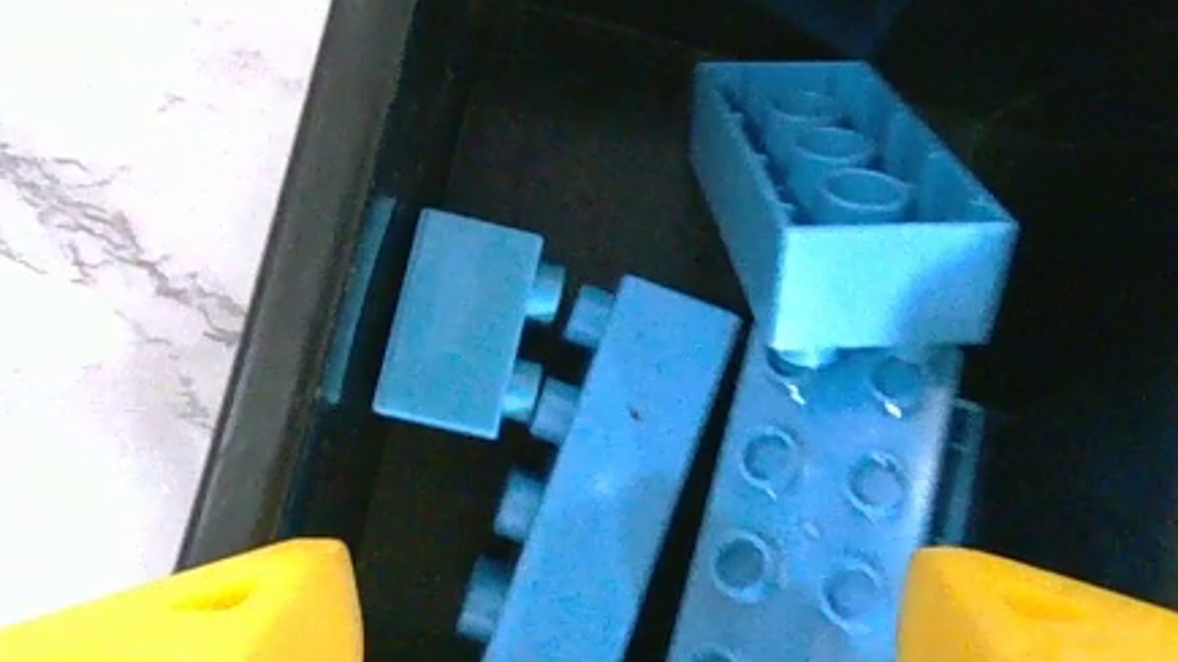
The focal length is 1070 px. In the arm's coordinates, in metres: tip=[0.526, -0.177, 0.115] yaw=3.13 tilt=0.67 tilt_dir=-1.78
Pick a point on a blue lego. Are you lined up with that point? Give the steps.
Blue lego: pixel (555, 617)
Going straight down, the gripper lands at: (566, 528)
Error right in the picture ≈ -0.001 m
Error up in the picture ≈ -0.013 m
Picture right, in the arm's axes = (cos(yaw), sin(yaw)) = (cos(3.13), sin(3.13)) = (-1.000, 0.012)
Picture up, in the arm's axes = (-sin(yaw), cos(yaw)) = (-0.012, -1.000)
Move = error right · picture right + error up · picture up = -0.001 · (-1.000, 0.012) + (-0.013) · (-0.012, -1.000) = (0.001, 0.013) m
New position = tip + move = (0.526, -0.177) + (0.001, 0.013) = (0.527, -0.164) m
Length of the move = √(0.001² + 0.013²) = 0.013 m
Lined up (within 0.02 m)? 0.013 < 0.02, so yes
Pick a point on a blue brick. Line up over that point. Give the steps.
Blue brick: pixel (476, 288)
Going straight down, the gripper lands at: (566, 528)
Error right in the picture ≈ -0.013 m
Error up in the picture ≈ 0.035 m
Picture right, in the arm's axes = (cos(yaw), sin(yaw)) = (cos(3.13), sin(3.13)) = (-1.000, 0.012)
Picture up, in the arm's axes = (-sin(yaw), cos(yaw)) = (-0.012, -1.000)
Move = error right · picture right + error up · picture up = -0.013 · (-1.000, 0.012) + 0.035 · (-0.012, -1.000) = (0.013, -0.035) m
New position = tip + move = (0.526, -0.177) + (0.013, -0.035) = (0.539, -0.212) m
Length of the move = √(0.013² + (-0.035)²) = 0.037 m
Lined up before the move (within 0.02 m)? 0.037 ≥ 0.02, so no
